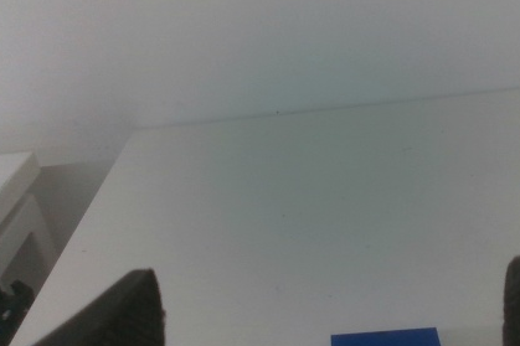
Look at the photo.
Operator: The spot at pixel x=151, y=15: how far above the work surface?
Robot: 12.9 cm
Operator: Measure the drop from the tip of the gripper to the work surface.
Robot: 17.2 cm
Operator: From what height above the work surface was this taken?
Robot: 25.7 cm
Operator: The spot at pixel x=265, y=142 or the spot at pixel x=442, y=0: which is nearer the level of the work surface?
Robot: the spot at pixel x=265, y=142
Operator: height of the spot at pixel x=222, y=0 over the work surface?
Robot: 13.6 cm
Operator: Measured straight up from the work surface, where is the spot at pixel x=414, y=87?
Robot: 2.1 cm
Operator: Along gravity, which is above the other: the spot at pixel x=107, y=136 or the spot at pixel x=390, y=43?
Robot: the spot at pixel x=390, y=43
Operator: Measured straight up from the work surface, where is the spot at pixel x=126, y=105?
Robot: 3.5 cm
